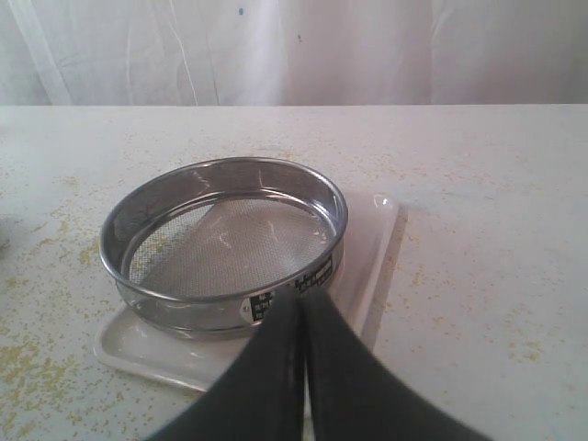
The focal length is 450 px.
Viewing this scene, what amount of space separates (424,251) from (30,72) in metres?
0.959

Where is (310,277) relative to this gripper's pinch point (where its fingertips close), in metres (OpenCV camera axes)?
(0.011, 0.022, 0.213)

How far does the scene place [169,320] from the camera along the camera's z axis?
316mm

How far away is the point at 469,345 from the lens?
1.028 ft

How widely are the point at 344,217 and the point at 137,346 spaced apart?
186 mm

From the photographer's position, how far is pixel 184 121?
75.0 centimetres

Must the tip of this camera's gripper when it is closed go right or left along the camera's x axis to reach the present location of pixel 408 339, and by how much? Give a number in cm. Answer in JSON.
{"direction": "right", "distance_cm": 8.0}

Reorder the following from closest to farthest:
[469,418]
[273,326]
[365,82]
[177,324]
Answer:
[273,326] → [469,418] → [177,324] → [365,82]

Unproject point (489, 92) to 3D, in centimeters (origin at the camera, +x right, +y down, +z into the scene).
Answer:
(31.6, -17.7, 73.5)

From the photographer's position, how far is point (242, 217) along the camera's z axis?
47.8 cm

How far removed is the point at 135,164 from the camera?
625 mm

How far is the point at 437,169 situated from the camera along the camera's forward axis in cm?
52.3

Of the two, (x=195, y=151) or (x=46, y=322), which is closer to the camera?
(x=46, y=322)

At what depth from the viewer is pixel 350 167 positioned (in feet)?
1.807

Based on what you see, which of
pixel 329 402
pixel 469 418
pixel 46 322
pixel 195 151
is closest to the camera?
pixel 329 402

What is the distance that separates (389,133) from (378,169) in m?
0.102

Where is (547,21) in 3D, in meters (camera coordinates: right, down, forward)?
(0.364, -0.258, 0.654)

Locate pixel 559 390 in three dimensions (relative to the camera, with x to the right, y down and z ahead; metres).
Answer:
(0.162, 0.115, 0.278)

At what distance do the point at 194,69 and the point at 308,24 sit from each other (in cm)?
24.2

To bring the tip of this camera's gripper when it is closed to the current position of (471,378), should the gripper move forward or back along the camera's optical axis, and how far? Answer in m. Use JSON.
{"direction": "forward", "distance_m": 0.171}

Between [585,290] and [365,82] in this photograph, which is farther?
[365,82]

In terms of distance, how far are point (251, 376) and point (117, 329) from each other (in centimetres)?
31.8

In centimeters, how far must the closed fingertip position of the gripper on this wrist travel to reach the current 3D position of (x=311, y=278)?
21.8

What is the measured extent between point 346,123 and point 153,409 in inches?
18.85

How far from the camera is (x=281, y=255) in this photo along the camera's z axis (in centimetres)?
41.6

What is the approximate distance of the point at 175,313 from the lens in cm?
31.0

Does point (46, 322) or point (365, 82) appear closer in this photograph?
point (46, 322)
